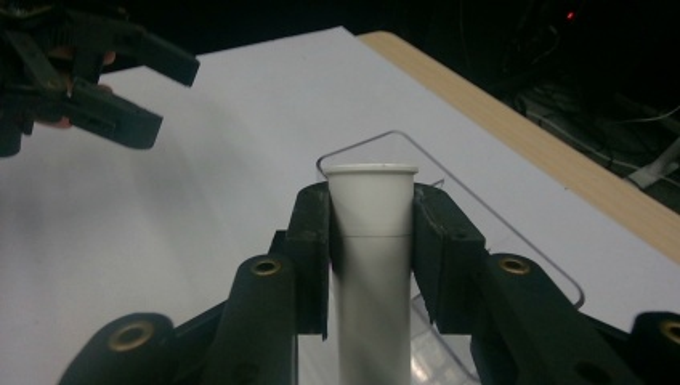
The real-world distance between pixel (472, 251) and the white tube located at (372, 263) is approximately 21mm.
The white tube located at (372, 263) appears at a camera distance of 78mm.
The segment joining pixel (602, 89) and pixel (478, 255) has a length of 1634mm.
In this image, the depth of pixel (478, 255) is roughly 70mm.
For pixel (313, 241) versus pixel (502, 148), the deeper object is pixel (502, 148).
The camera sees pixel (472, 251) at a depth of 70mm.
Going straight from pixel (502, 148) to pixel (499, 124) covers 79mm.
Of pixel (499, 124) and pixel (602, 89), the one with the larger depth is pixel (602, 89).
